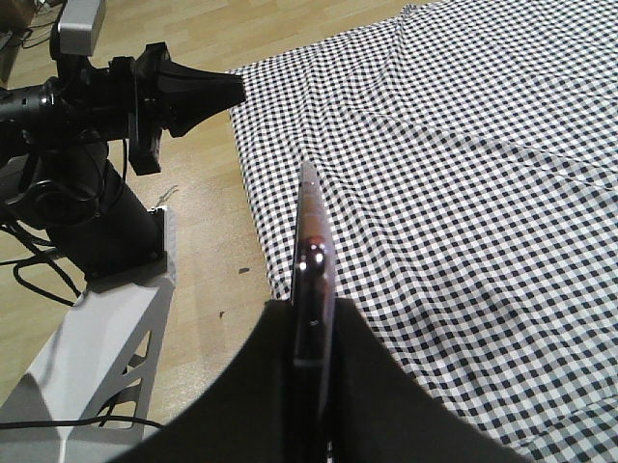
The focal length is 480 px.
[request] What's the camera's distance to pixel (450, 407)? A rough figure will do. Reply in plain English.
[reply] Around 64 centimetres.
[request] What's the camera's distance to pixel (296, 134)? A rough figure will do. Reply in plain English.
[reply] Around 106 centimetres.
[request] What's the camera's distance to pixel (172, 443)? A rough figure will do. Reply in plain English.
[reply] Around 6 centimetres.
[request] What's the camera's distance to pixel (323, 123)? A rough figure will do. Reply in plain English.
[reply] Around 106 centimetres.
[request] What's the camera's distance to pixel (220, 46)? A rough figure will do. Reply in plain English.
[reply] Around 240 centimetres.
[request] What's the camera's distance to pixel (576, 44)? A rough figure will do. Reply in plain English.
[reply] Around 105 centimetres.
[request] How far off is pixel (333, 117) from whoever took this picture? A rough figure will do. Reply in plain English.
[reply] It's 107 centimetres away.
